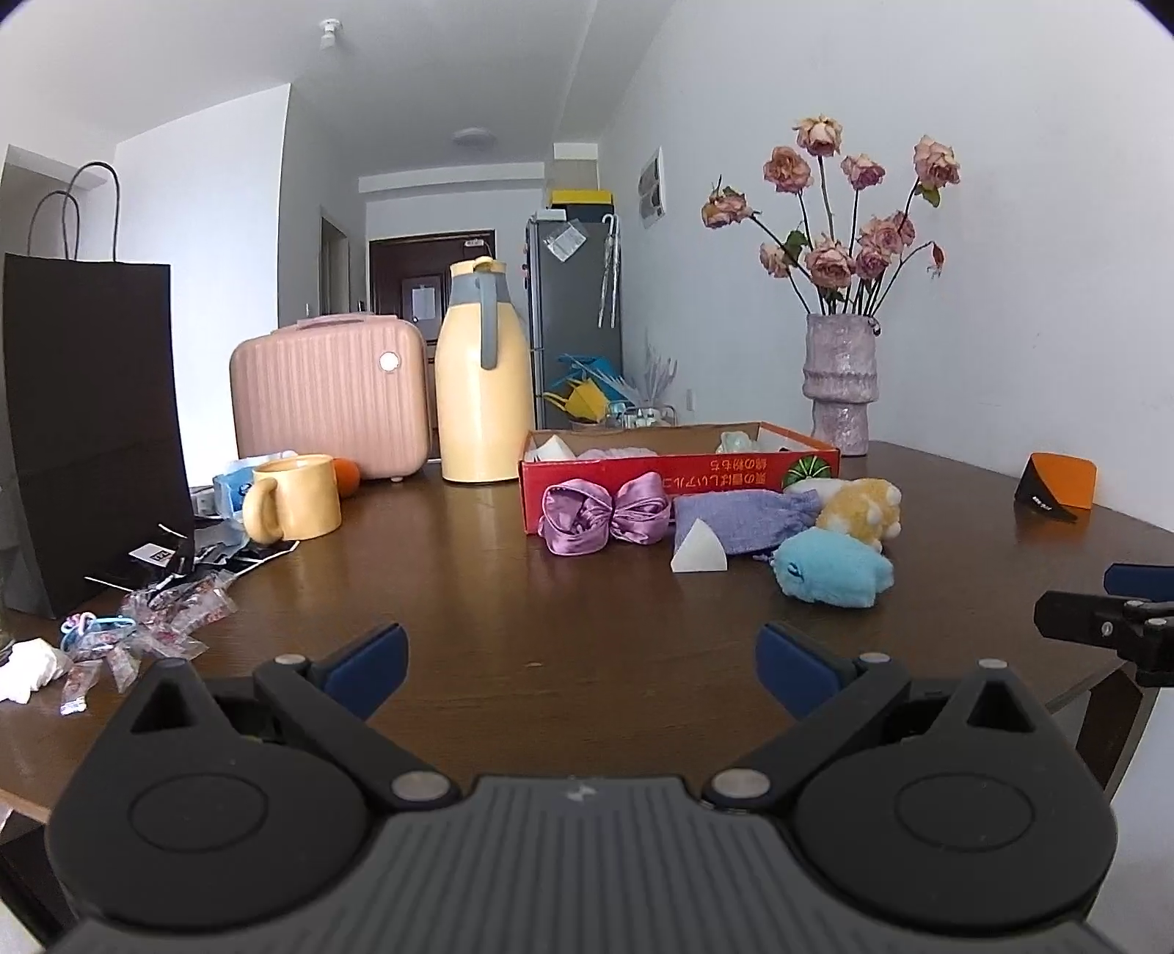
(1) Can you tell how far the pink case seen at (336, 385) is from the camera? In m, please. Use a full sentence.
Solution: In this image, the depth of the pink case seen at (336, 385) is roughly 0.696 meters.
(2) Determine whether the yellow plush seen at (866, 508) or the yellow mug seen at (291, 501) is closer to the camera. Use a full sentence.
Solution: In the depth comparison of the yellow plush seen at (866, 508) and the yellow mug seen at (291, 501), the closer one is the yellow plush.
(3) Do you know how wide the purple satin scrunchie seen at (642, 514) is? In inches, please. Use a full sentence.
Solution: The breadth of the purple satin scrunchie seen at (642, 514) is about 1.9 inches.
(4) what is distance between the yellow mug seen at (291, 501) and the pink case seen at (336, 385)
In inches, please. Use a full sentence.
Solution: The real-world distance between the yellow mug seen at (291, 501) and the pink case seen at (336, 385) is approximately 10.1 inches.
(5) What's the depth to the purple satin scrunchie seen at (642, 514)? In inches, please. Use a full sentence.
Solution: The distance between the lens and the purple satin scrunchie seen at (642, 514) is 18.2 inches.
